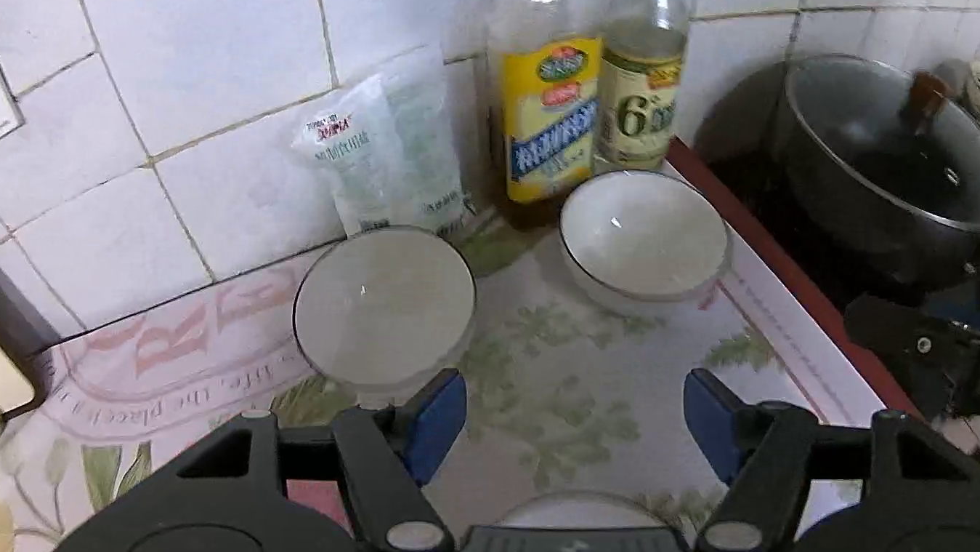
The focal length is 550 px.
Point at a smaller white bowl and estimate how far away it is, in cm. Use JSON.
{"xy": [646, 245], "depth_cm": 40.4}
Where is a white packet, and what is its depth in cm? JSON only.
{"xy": [384, 153], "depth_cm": 35.0}
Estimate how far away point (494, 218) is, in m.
0.44
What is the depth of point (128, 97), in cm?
25.2
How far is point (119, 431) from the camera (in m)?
0.29
